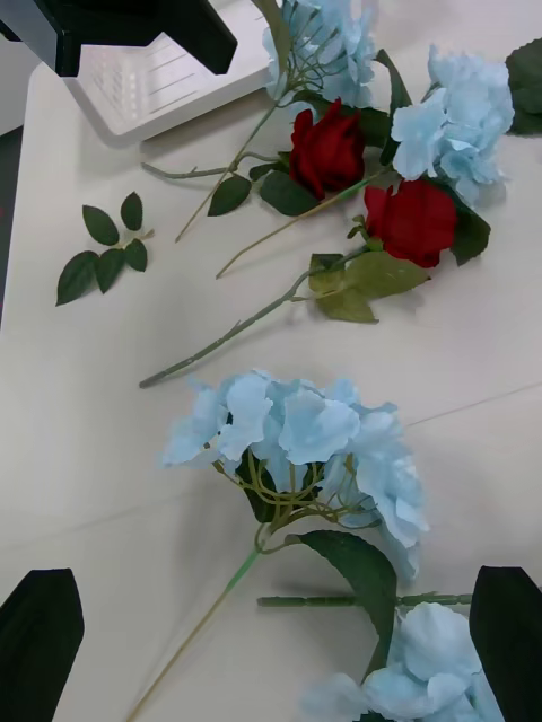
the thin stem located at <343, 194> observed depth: 43.4cm.
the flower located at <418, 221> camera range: 33.5cm.
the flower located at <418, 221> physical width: 6.5cm.
